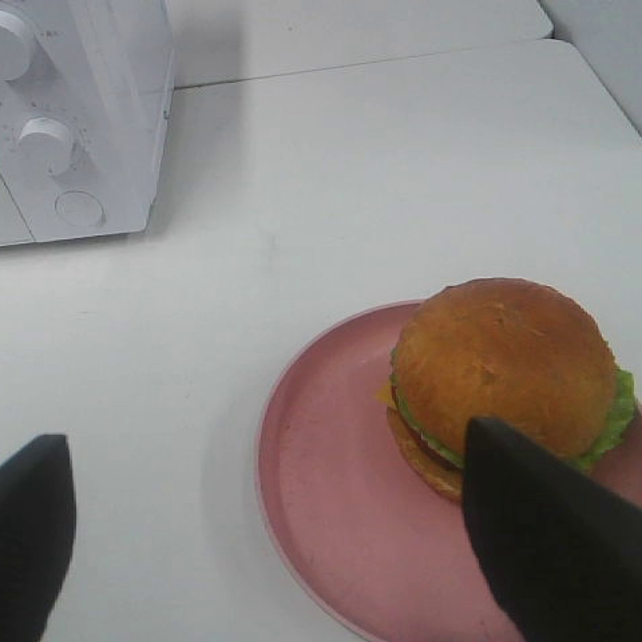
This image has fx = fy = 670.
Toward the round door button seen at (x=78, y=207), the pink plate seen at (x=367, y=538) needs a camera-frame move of 19.7 centimeters left, 19.6 centimeters up and 16.6 centimeters forward.
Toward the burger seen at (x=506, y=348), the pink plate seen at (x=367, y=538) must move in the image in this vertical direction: up.
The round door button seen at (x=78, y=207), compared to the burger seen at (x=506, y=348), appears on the left side in the image.
